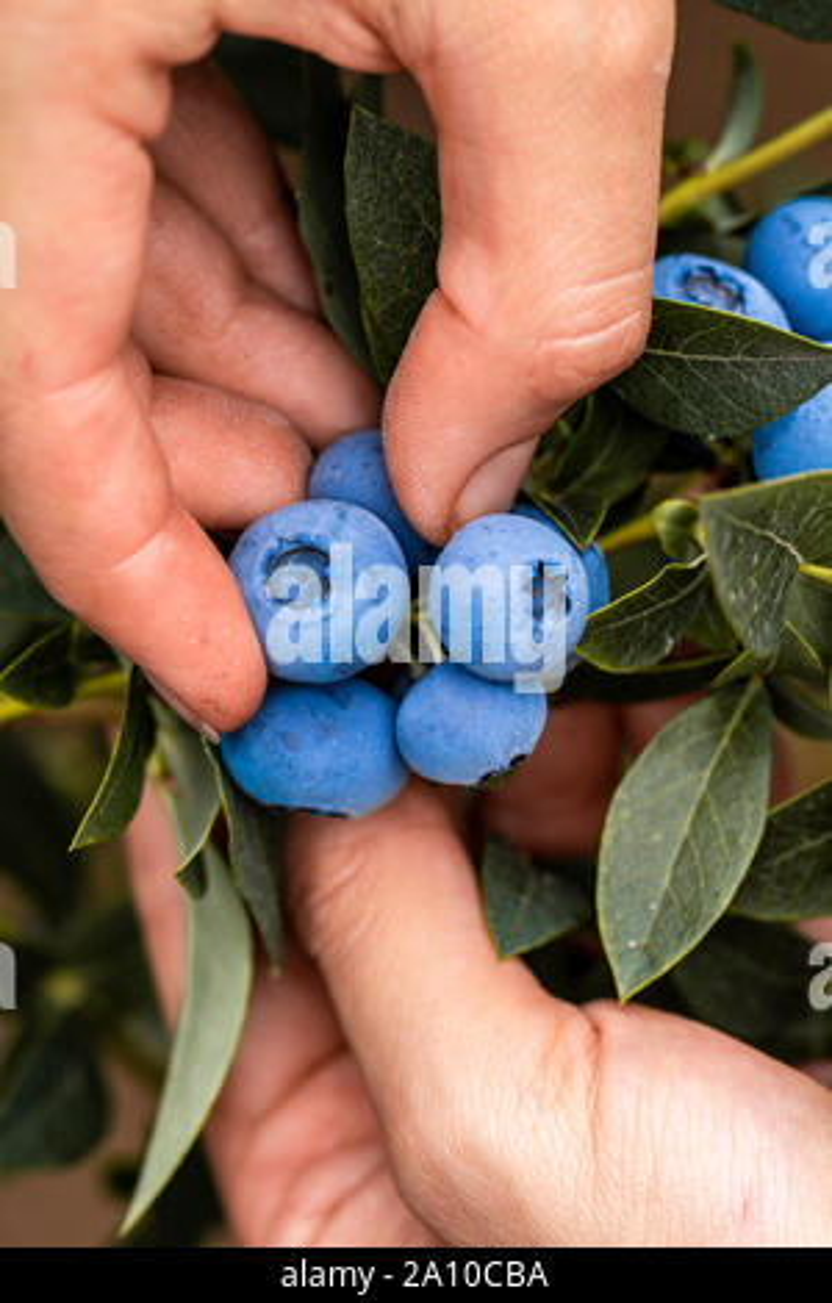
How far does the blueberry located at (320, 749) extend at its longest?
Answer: 1.7 cm
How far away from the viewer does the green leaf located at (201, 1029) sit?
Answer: 22.6 cm
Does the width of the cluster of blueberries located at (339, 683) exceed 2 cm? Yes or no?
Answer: yes
